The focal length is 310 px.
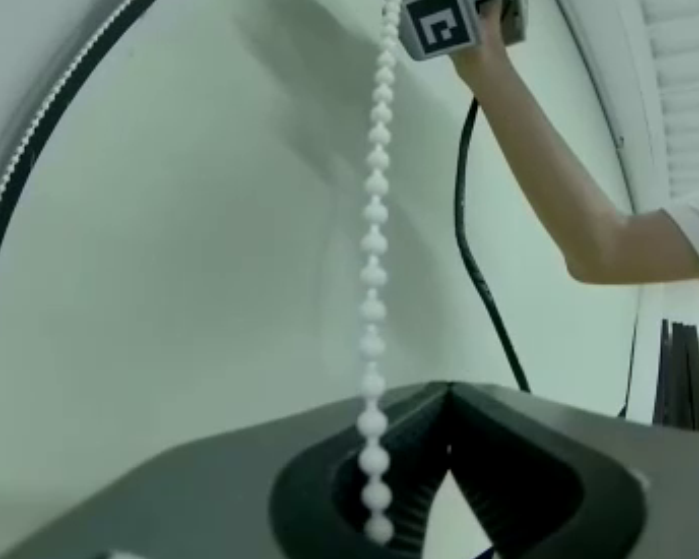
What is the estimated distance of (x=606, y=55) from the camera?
2.530 ft

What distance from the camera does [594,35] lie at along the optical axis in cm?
71.6

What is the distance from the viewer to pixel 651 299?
6.477 ft

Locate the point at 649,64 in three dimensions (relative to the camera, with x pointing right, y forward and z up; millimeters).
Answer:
(1403, 792, 1065)

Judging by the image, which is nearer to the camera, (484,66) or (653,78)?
(484,66)

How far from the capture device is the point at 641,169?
1.318m

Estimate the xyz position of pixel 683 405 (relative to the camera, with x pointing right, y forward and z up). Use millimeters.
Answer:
(2610, 1510, -1214)

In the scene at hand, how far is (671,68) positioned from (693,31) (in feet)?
0.859

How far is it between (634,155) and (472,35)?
2.004m

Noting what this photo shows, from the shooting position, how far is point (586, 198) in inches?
9.06

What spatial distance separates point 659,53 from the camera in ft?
2.472

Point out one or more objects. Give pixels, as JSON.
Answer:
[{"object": "bead chain", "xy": [376, 238]}]

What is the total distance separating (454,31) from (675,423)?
10.285ft

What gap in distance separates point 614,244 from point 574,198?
6.9cm

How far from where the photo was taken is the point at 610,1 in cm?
57.0

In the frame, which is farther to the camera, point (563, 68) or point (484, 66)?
point (563, 68)

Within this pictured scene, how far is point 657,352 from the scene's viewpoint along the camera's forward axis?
1811mm

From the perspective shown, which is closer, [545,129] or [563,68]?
[545,129]
